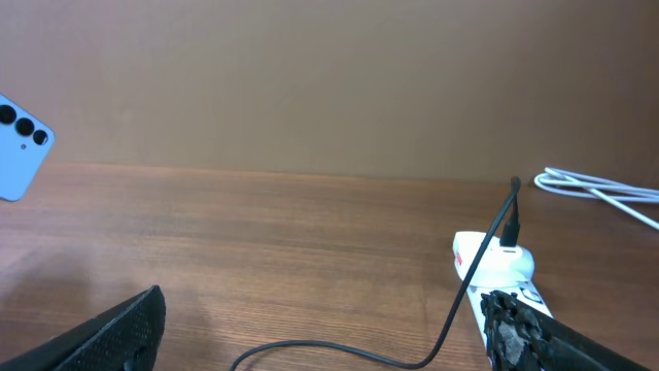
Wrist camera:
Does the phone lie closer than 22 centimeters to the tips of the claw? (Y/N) N.
